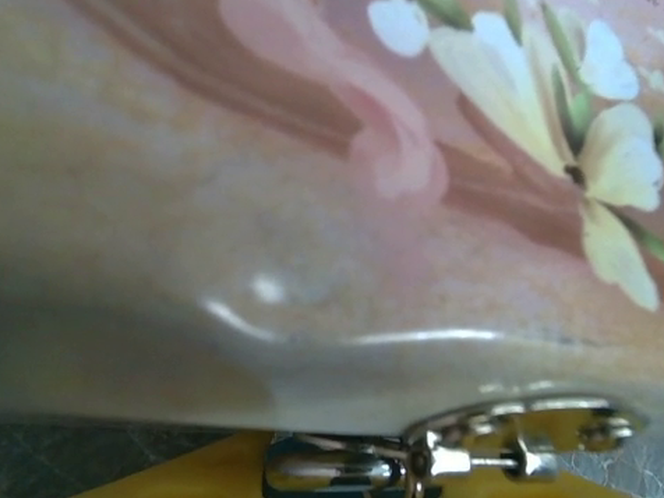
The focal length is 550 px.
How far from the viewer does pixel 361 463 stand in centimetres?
6.4

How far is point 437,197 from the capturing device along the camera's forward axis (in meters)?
0.052

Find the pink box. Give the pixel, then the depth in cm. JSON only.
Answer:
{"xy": [324, 197], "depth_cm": 4.9}

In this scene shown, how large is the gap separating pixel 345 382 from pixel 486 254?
0.018 meters

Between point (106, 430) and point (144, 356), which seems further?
point (106, 430)

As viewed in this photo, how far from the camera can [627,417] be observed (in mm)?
60

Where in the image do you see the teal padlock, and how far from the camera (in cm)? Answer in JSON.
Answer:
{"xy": [325, 480], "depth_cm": 6.4}

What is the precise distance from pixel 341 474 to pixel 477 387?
0.021m

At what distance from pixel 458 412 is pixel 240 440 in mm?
41

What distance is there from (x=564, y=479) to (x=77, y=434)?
0.256 ft

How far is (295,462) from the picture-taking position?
64 mm

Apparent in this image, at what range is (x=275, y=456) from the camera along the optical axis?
0.066 m

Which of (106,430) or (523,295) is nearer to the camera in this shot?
(523,295)

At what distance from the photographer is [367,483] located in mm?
64

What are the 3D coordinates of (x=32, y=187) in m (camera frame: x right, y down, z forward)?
(-0.022, -0.005, 0.041)

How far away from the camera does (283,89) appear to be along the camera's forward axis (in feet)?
0.162

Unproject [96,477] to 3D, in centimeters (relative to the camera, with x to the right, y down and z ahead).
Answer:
(-4.0, 3.9, 9.4)

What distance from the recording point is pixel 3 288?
42 millimetres
